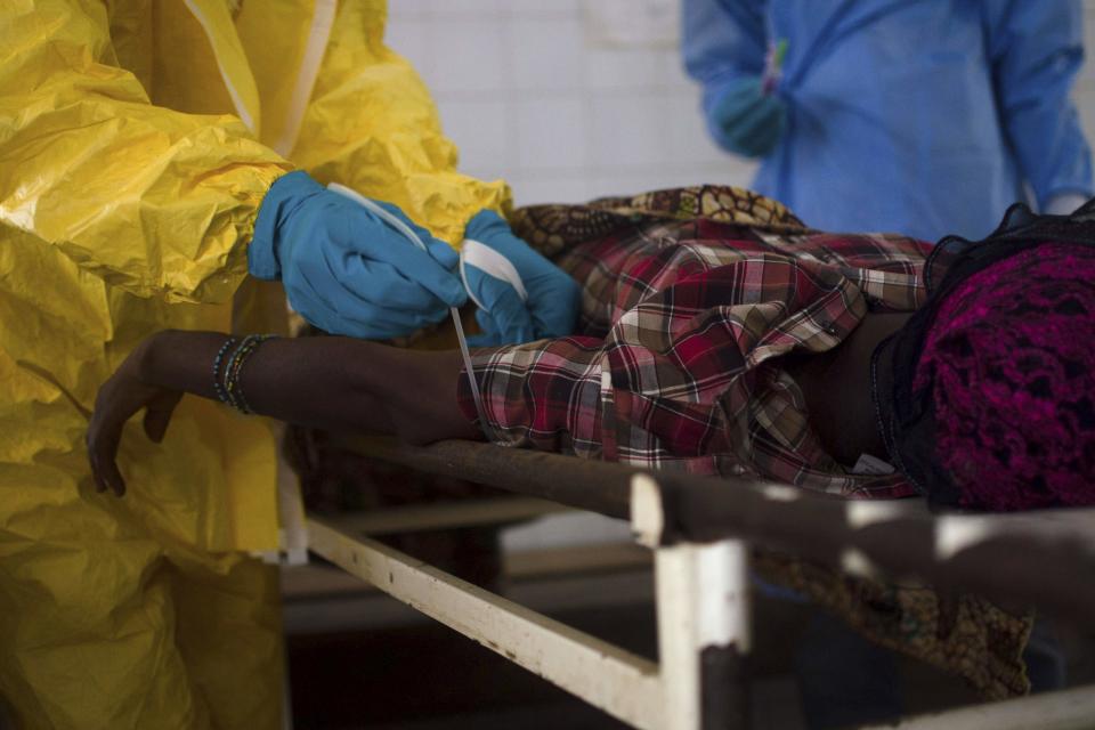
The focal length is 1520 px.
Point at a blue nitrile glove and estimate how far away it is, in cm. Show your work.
Location: (350, 262)
Edge pixels: (259, 219), (457, 306)
Apparent span = √((457 - 259)² + (306 - 219)²) = 216 px
True span ≈ 16.6 cm
Depth = focal length · true span / apparent span = 1520 · 16.6 / 216 = 116.8 cm
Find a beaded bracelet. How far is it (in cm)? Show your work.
Location: (237, 372)
Edge pixels: (230, 405), (251, 334)
Apparent span = √((251 - 230)² + (405 - 334)²) = 74 px
True span ≈ 5.8 cm
Depth = focal length · true span / apparent span = 1520 · 5.8 / 74 = 119.1 cm
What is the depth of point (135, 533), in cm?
134.0
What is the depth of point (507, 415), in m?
1.102
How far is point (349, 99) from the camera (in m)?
1.433
